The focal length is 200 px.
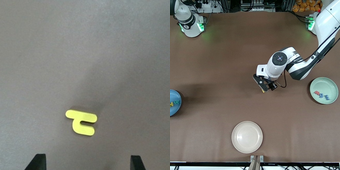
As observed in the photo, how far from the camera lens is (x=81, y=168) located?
22.2 cm

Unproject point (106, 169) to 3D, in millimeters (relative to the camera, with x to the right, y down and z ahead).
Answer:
(24, 95, 222)

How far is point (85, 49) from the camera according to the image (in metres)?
0.22

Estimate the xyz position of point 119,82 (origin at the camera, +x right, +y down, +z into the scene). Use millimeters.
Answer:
(39, -2, 223)

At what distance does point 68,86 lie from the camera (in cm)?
22.3

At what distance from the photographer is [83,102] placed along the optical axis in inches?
8.78

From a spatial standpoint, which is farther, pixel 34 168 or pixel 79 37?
pixel 79 37

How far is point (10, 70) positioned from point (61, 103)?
64mm

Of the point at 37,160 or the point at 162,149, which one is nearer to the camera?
the point at 37,160

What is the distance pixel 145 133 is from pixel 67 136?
89 mm

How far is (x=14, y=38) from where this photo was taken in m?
0.22

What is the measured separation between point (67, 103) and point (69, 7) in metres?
0.10

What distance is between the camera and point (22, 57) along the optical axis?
8.79 inches

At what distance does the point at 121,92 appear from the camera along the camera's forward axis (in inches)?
8.79

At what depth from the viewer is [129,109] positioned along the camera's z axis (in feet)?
0.73

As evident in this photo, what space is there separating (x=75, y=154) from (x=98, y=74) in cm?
9.2

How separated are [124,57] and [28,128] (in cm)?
13.0

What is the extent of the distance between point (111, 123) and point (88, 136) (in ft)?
0.10

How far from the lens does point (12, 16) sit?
8.80 inches

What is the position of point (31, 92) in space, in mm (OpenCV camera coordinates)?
(-57, 8, 223)
